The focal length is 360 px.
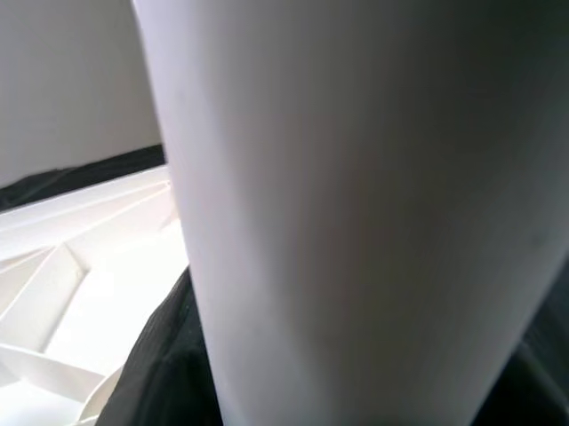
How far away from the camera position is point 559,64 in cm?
4.0

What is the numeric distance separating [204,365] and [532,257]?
0.056 meters

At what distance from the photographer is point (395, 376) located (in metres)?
0.057

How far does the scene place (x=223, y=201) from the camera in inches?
2.06

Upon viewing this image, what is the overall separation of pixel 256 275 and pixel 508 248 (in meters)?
0.036

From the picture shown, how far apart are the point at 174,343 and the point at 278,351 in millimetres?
19

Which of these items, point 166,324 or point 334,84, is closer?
point 334,84

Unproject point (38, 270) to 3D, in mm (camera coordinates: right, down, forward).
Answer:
(-265, 67, 380)

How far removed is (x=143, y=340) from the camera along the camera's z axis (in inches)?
2.53

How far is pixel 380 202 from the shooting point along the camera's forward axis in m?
0.044

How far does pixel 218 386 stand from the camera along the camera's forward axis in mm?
66

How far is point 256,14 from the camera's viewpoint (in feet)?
0.130

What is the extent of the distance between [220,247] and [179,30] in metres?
0.031

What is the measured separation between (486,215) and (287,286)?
0.093 ft

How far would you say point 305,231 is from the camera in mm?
48

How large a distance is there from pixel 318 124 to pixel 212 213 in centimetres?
2.3

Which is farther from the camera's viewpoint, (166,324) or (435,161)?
(166,324)

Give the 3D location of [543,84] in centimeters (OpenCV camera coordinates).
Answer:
(3.0, -1.4, 4.1)

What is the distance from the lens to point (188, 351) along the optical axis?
62 millimetres

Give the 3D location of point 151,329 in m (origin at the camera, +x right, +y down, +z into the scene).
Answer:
(-0.025, 0.022, 0.065)

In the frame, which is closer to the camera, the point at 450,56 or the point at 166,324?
the point at 450,56
